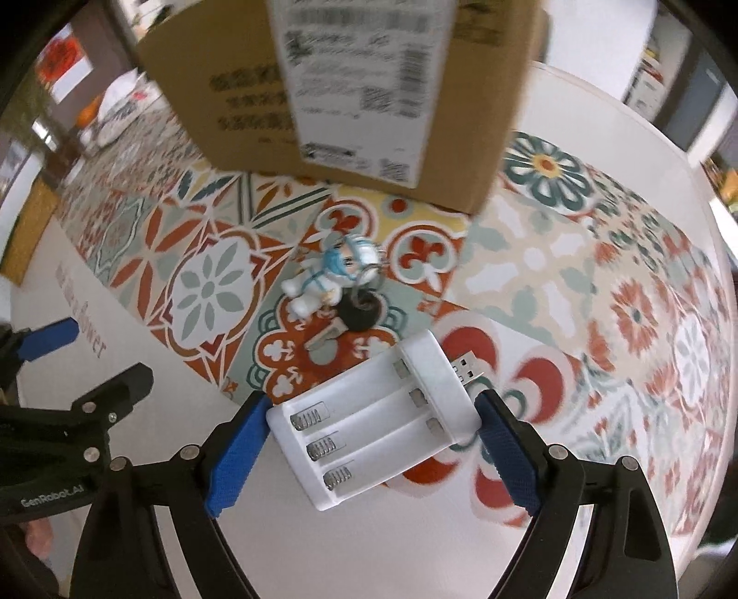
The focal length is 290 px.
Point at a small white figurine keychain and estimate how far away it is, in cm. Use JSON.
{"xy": [354, 261], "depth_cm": 13.4}
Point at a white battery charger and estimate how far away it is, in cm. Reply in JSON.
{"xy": [362, 427], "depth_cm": 10.7}
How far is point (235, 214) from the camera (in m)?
0.183
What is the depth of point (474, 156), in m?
0.116
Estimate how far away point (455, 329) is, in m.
0.144
